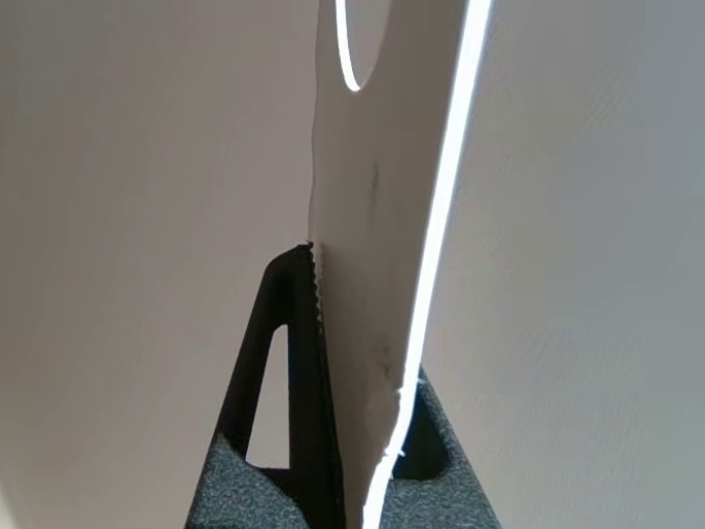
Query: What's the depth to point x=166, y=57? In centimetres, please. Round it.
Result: Around 29 centimetres.
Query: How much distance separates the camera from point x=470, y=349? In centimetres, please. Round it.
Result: Close to 20 centimetres.
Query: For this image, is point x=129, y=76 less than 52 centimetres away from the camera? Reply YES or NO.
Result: YES.
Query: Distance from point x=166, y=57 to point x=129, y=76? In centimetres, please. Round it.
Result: Straight line: 4 centimetres.
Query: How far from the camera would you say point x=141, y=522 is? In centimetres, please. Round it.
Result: The depth is 45 centimetres.
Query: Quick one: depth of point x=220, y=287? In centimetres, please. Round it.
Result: It's about 30 centimetres away.
